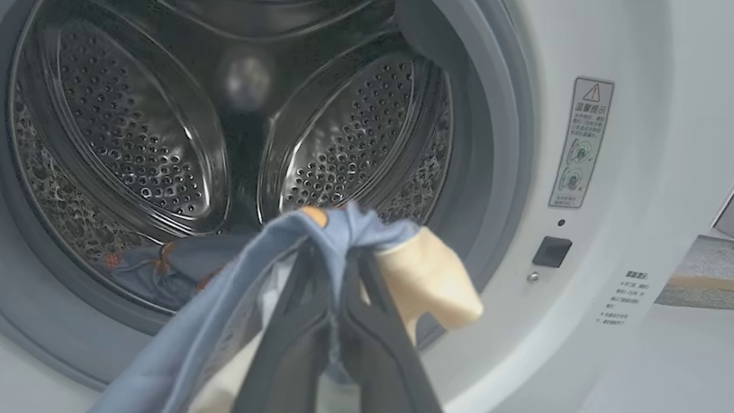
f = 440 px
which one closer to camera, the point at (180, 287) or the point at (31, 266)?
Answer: the point at (31, 266)
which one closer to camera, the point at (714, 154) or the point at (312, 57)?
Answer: the point at (714, 154)
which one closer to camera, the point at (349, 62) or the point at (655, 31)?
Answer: the point at (655, 31)
